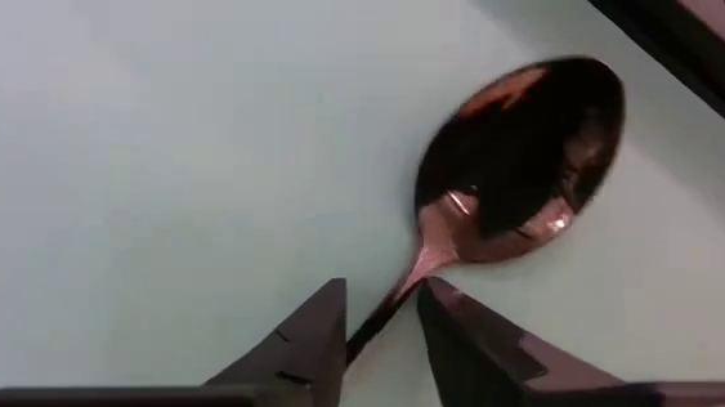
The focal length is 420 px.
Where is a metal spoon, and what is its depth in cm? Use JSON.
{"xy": [526, 147], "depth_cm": 9.8}
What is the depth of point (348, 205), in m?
0.109
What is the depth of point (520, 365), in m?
0.065
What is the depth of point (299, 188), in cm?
10.9
